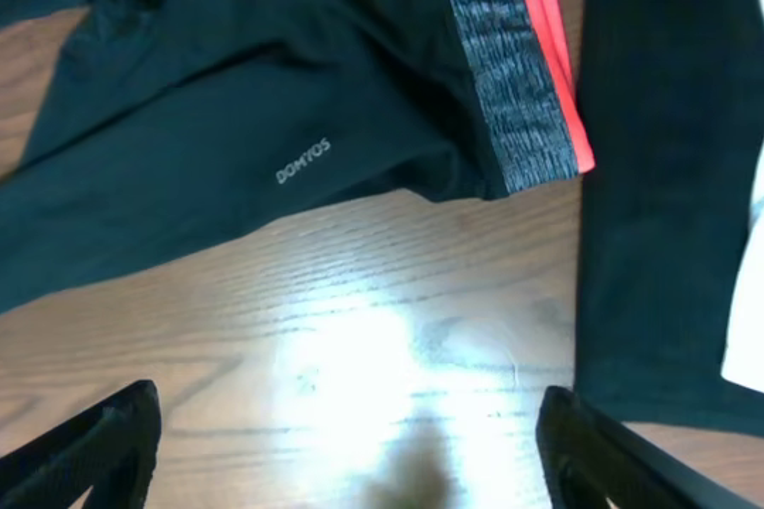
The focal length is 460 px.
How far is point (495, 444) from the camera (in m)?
0.319
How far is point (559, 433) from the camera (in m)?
0.090
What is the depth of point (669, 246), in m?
0.259
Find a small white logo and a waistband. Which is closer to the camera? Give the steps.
Small white logo: at (302, 160), depth ≈ 28.6 cm
Waistband: at (511, 98), depth ≈ 25.3 cm
Comparison: 25.3 < 28.6
Closer to the camera: waistband
